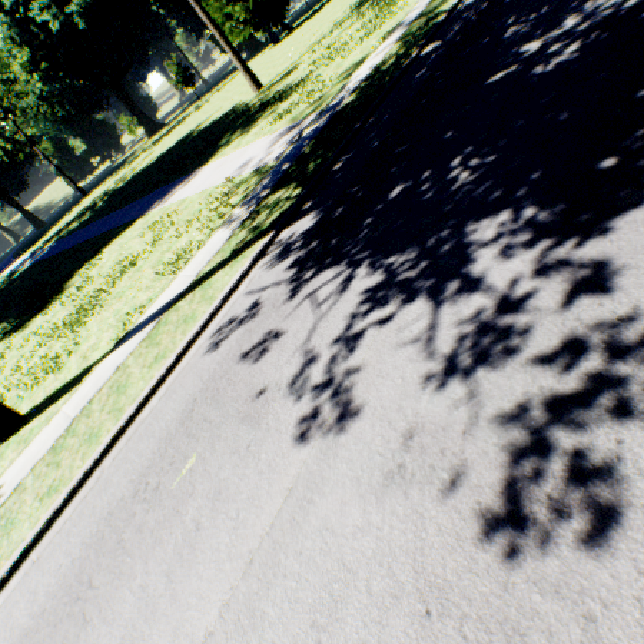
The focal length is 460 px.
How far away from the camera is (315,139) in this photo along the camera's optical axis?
43.0ft

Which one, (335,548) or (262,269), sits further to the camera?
(262,269)

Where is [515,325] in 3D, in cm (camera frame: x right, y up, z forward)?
(191, -2, 446)

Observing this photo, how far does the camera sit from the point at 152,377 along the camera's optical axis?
28.1 ft

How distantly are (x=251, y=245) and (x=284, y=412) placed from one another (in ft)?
17.8

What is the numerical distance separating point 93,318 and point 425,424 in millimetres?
13093

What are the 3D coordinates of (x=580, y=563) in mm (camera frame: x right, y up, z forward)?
(1632, -1509, 2961)

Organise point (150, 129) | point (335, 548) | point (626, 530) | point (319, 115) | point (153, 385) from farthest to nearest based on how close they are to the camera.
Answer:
point (150, 129) > point (319, 115) > point (153, 385) > point (335, 548) > point (626, 530)

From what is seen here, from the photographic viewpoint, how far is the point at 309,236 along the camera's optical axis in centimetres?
889

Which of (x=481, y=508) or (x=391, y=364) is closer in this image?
(x=481, y=508)

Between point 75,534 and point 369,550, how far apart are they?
16.3 ft

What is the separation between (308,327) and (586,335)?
3.73 meters

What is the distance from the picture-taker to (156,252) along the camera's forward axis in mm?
15658

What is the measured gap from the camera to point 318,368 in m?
5.91

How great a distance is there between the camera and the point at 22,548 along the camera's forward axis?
23.6 feet

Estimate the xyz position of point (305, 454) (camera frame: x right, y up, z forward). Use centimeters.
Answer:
(-17, -140, 504)

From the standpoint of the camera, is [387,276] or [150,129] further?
[150,129]

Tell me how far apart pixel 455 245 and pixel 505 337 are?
184 cm

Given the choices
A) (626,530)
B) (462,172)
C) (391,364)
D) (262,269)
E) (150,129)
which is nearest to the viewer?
(626,530)

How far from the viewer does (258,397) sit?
6299mm

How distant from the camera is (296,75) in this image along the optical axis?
1000 inches

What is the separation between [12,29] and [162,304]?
68827 mm

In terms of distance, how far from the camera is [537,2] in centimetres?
1019
